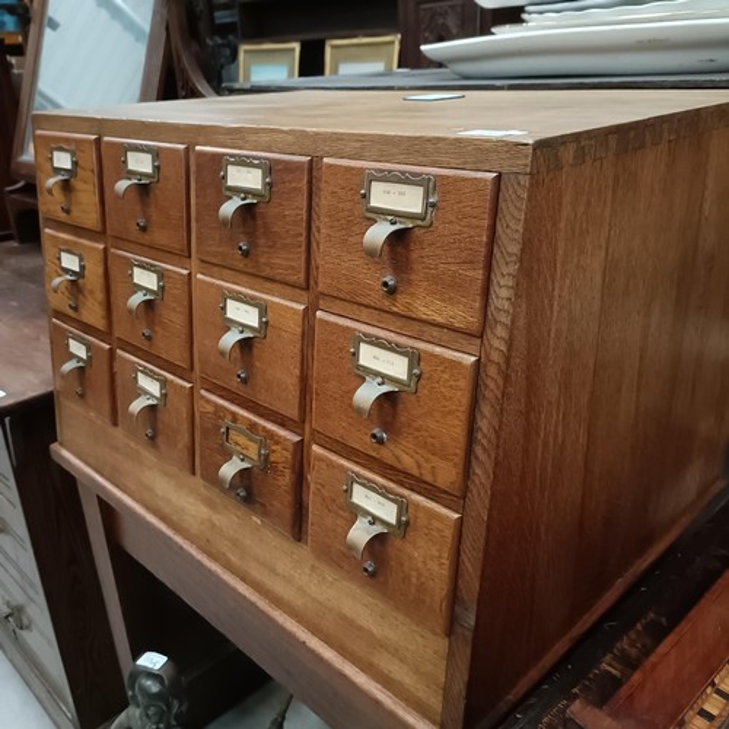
Estimate the physical length of the wooden panel at 390,554 from the picture. [centimetres]
15.8
Let me know the depth of the metal pull handle at 381,235. [centimetres]
90.5
Where along the depth axis is the white paper label at 397,197, counting from the camera (centimetres)?
90.3
Please compute the straight-line distance between the metal pull handle at 381,235 and the white paper label at 397,197. [centimetres]
3.1
